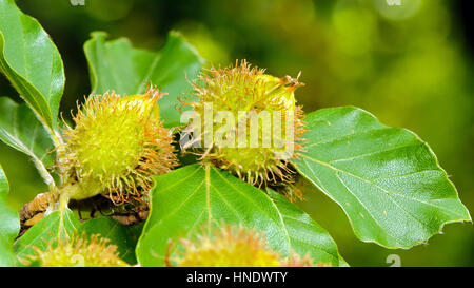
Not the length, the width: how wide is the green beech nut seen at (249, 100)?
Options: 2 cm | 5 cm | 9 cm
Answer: 2 cm
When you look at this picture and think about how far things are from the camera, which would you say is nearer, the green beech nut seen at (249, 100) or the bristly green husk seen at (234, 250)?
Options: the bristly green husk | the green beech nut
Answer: the bristly green husk
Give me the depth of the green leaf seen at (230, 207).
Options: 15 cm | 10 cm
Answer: 15 cm
